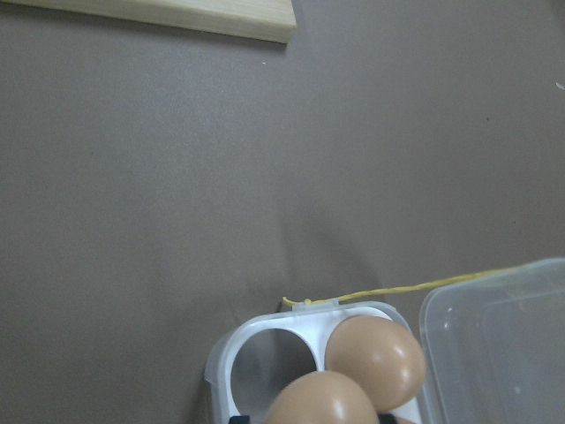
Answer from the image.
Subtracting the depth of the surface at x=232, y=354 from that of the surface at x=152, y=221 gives 4.0 cm.
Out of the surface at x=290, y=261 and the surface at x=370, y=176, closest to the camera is the surface at x=290, y=261.
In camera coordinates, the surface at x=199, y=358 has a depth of 19.9 cm.
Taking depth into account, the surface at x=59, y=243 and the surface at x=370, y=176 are 19.3 cm apart.
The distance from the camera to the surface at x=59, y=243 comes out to 19.1 cm.
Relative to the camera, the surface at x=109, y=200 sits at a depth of 20.7 cm.
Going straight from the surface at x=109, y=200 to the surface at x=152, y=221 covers 2.3 cm.
